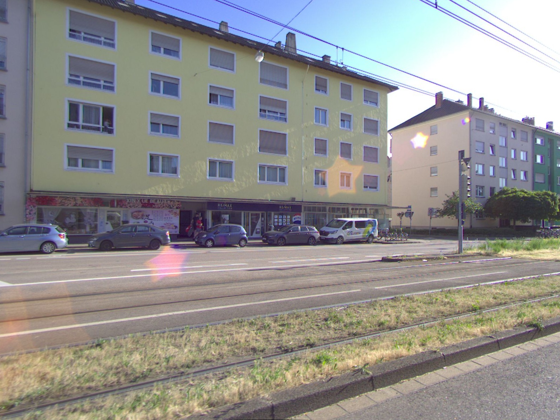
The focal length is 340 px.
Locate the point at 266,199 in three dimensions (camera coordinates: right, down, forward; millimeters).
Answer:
(-1149, -876, 29173)

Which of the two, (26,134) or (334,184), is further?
(334,184)

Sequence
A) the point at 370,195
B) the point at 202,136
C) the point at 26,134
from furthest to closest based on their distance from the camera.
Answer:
the point at 370,195 → the point at 202,136 → the point at 26,134

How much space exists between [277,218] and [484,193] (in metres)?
30.5

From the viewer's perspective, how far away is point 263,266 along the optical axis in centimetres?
1096

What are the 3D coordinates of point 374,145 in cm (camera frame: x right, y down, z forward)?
(980, -645, 3613)

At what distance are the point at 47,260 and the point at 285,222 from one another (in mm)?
21908

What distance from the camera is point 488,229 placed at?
40023mm

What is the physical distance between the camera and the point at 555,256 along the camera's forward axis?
45.2 ft

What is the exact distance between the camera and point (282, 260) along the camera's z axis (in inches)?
510

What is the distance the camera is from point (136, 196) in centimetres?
2307

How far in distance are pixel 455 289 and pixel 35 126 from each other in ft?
78.6

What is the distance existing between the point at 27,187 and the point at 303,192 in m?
20.5

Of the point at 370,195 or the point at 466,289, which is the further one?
the point at 370,195

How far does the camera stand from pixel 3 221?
1996 cm

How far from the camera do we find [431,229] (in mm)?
44050

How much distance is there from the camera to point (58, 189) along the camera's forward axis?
21416 mm

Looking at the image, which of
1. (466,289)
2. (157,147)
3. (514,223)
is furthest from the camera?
(514,223)

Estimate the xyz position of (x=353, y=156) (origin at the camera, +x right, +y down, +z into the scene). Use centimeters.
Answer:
(731, -508, 3452)

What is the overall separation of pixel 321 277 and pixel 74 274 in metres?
6.72

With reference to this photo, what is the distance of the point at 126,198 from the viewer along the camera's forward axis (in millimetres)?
23077

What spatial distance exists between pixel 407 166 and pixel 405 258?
140 feet

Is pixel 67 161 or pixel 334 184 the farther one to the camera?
pixel 334 184
